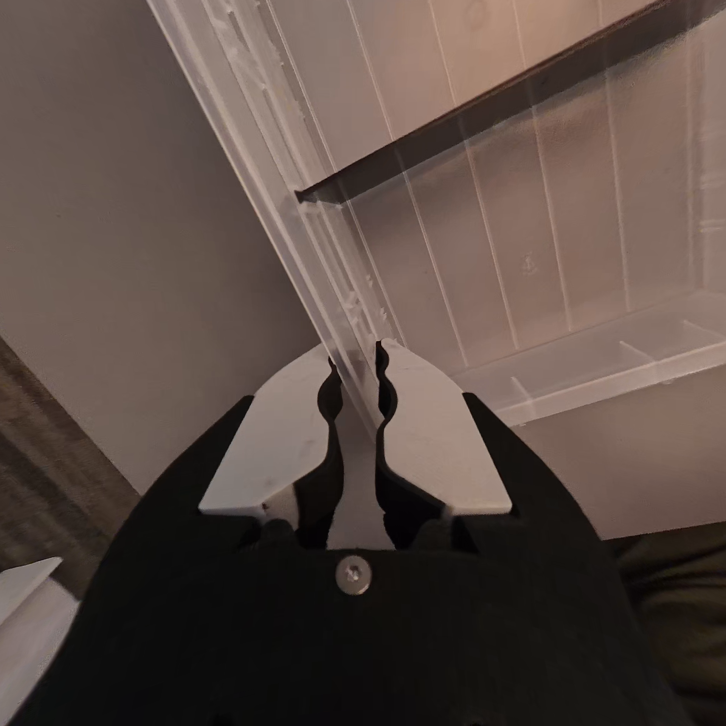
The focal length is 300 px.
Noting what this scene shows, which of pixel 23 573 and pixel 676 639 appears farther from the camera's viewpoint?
pixel 23 573

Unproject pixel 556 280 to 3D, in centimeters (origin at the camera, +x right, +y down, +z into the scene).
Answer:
(11.9, -5.1, 18.8)

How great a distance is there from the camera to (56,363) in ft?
0.76

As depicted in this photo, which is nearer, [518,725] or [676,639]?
[518,725]

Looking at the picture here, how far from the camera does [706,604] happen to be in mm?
300

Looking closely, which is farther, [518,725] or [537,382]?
[537,382]

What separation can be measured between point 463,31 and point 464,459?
0.20 meters

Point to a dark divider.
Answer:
(489, 121)

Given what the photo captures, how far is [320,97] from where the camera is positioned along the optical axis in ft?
0.52

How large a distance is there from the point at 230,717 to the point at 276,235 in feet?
0.34

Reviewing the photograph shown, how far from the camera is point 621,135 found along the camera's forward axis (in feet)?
0.52

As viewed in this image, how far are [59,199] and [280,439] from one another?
0.23 m

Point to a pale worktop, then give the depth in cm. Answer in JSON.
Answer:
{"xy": [118, 235], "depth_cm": 19.0}

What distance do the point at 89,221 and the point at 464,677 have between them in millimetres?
267

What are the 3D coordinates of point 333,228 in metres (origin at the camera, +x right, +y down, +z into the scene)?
(-0.014, -0.067, 0.150)

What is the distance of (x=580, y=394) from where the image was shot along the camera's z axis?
16.2 centimetres

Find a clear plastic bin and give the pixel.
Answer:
(550, 235)

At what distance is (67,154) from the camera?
0.17 metres

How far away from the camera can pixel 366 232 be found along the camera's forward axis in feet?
0.60

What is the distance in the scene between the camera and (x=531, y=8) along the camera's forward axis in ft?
0.46
